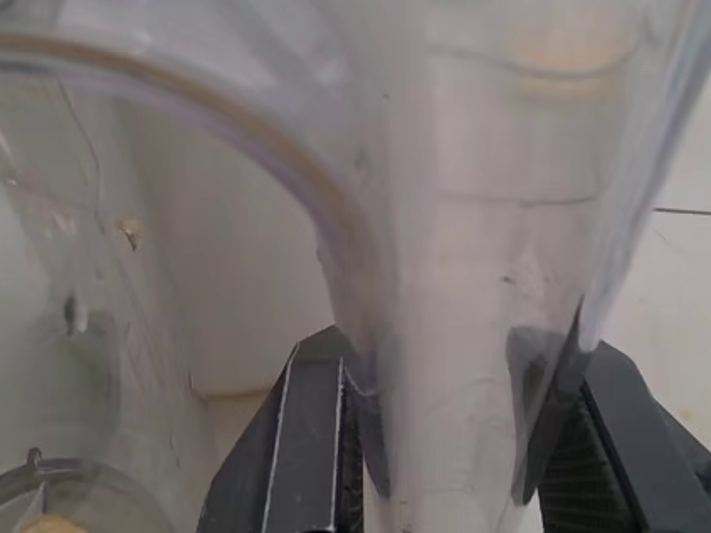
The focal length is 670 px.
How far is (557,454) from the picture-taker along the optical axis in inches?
2.95

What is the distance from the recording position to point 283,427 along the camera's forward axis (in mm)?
67

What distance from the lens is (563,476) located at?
7.3cm

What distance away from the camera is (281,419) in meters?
0.068

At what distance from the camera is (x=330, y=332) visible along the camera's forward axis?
0.082 metres

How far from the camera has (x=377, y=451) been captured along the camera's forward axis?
0.079 metres

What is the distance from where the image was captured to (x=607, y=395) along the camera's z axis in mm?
71

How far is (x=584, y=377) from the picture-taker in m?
0.073

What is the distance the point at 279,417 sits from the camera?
0.225ft
